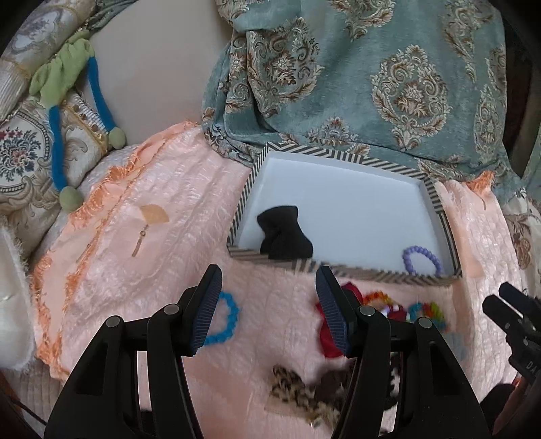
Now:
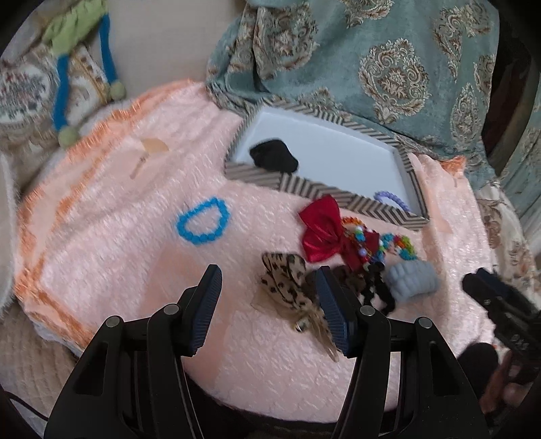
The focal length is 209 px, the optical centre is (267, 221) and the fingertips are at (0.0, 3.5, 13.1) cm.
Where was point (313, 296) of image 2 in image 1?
[327, 398]
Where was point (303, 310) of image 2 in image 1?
[317, 412]
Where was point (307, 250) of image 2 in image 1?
[325, 346]
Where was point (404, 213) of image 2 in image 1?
[435, 277]
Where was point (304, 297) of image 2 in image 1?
[318, 403]
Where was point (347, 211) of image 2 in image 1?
[371, 283]
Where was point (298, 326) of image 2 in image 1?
[312, 424]
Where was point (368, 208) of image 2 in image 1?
[395, 279]
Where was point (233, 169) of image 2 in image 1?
[238, 253]
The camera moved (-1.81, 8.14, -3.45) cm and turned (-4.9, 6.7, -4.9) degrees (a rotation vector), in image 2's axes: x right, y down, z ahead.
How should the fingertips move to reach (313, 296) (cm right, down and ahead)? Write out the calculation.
Match in image 1: (327, 398)
Lens distortion: too large to triangulate
Estimated depth ≈ 18.5 cm
Right of the camera ≈ 4.3 cm
Down from the camera ≈ 7.1 cm
Offset = (right, down, depth) - fingertips = (4.3, 7.1, 18.5) - (0.0, 3.5, 13.1) = (4.3, 3.6, 5.4) cm
Between the fingers? no
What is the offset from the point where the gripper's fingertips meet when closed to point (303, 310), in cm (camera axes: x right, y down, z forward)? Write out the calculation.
Match in image 1: (317, 412)
Lens distortion: too large to triangulate
Estimated depth ≈ 17.8 cm
Right of the camera ≈ 3.2 cm
Down from the camera ≈ 8.2 cm
Offset = (right, down, depth) - fingertips = (3.2, 8.2, 17.8) - (0.0, 3.5, 13.1) = (3.2, 4.7, 4.7) cm
Between the fingers? no
